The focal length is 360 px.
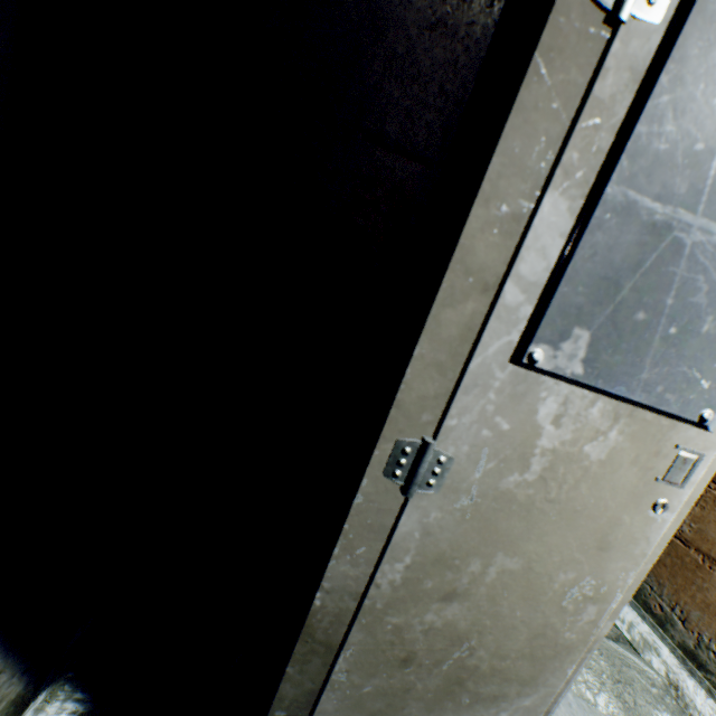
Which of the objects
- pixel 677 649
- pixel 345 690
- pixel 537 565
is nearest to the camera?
pixel 537 565

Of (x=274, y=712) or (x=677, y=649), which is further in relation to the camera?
(x=677, y=649)

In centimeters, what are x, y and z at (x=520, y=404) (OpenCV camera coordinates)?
(24, 7, 53)

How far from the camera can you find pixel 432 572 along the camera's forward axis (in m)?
0.60

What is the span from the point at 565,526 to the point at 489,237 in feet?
1.62

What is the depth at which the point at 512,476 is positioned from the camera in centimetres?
57

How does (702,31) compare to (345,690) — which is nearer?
(702,31)

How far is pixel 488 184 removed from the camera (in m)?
0.45

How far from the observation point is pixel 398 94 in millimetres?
663

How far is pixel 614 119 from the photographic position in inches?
17.1

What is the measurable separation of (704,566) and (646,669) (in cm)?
57

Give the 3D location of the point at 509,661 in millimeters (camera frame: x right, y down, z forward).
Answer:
(289, 580, 684)

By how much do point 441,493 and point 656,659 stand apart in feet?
7.34

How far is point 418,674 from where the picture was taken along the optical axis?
2.20 feet

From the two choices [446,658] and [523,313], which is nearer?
[523,313]

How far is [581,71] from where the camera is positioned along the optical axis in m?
0.43

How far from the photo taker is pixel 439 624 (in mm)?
640

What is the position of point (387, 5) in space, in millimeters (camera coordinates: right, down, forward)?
(52, -615, 624)

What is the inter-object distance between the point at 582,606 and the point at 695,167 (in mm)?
729

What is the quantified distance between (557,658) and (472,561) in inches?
12.5

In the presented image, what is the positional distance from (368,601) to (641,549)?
0.49 m

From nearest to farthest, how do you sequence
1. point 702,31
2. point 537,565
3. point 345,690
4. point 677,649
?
point 702,31
point 537,565
point 345,690
point 677,649

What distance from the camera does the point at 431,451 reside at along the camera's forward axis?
53 cm
